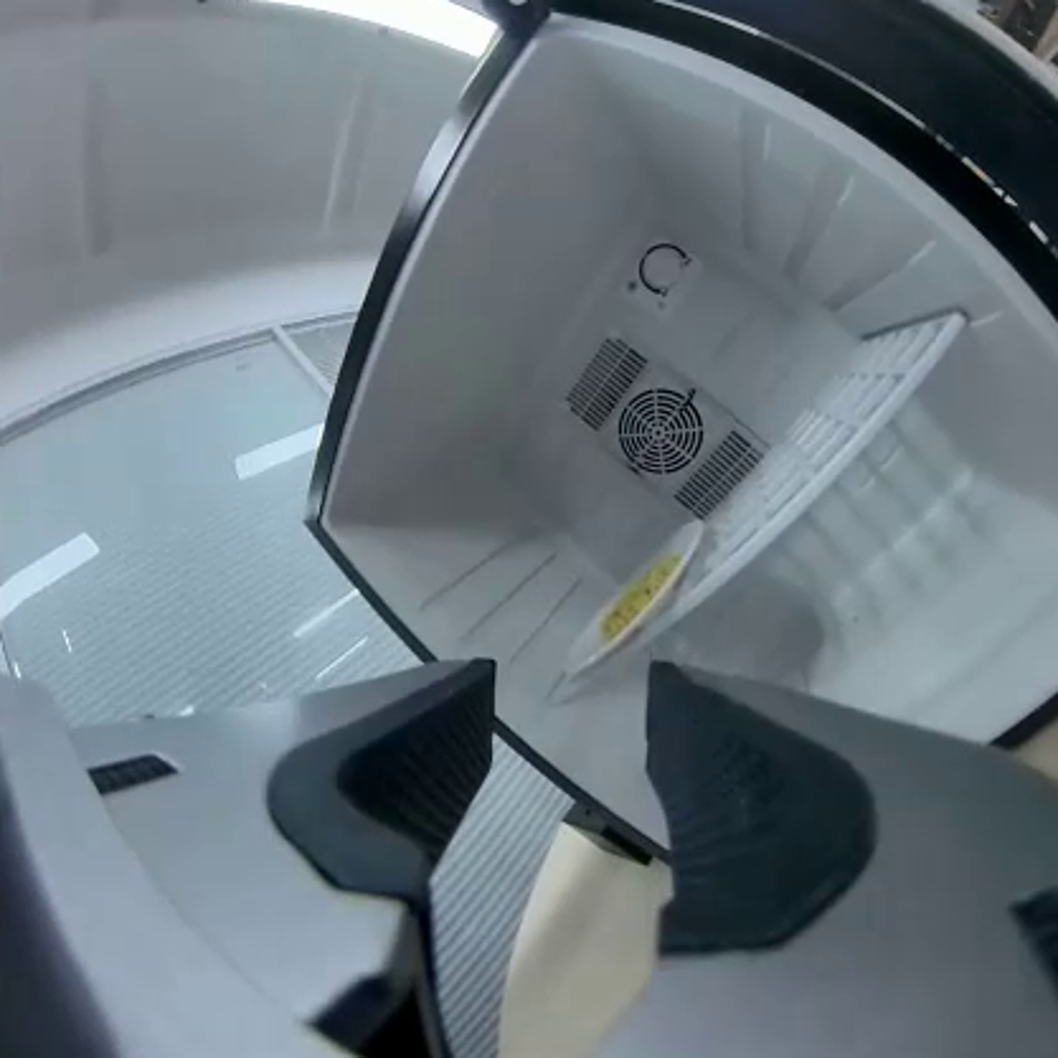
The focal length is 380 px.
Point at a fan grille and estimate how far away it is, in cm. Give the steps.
Location: (658, 427)
Endpoints: (617, 431), (704, 431)
Span in pixels = 704 − 617 = 87 px
Real span ≈ 8.2 cm
Distance = focal length × real span ÷ span in pixels = 380 × 8.2 ÷ 87 = 35.8 cm
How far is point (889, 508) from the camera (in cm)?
29.4
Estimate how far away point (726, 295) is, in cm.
30.7
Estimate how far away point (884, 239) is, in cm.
12.7
